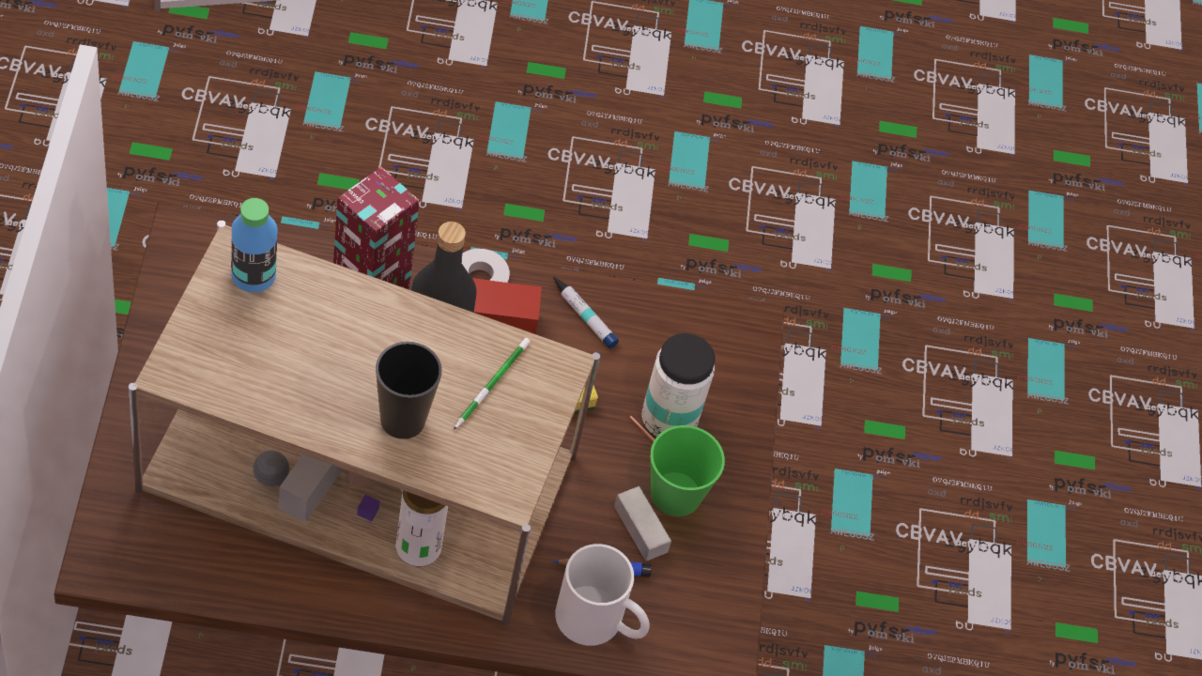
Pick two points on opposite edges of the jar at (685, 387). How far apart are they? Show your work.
Actual size: about 6.8 cm
Edges: (651, 378), (706, 394)
Size in pixels = sqrt((706 - 651)^2 + (394 - 378)^2) = 57 px
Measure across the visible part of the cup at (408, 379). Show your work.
Actual size: about 10.8 cm
Edges: (408, 342), (408, 437)
Size in pixels = 437 - 342 = 95 px
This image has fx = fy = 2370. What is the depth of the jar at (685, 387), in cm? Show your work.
Distance from the camera = focal length * actual size / size in pixels = 2370 * 6.8 / 57 = 282.7 cm
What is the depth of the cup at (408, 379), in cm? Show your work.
Distance from the camera = focal length * actual size / size in pixels = 2370 * 10.8 / 95 = 269.4 cm
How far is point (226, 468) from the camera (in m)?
2.781
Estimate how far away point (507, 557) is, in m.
2.765
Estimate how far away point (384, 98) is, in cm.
390.3
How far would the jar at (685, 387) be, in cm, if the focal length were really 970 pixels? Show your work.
Distance from the camera = focal length * actual size / size in pixels = 970 * 6.8 / 57 = 115.7 cm
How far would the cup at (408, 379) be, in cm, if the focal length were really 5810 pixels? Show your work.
Distance from the camera = focal length * actual size / size in pixels = 5810 * 10.8 / 95 = 660.5 cm
